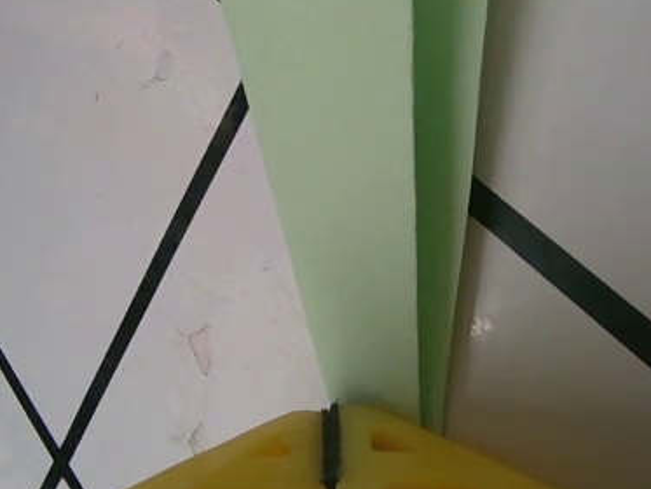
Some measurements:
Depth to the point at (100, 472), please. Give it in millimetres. About 138 millimetres.
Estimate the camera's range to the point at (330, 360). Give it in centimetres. About 9.8 centimetres.
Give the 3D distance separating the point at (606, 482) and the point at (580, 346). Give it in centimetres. About 1.5 centimetres.
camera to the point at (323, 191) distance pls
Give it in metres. About 0.095 metres.
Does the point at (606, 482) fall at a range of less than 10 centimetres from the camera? Yes.
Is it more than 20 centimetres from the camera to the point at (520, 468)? No.
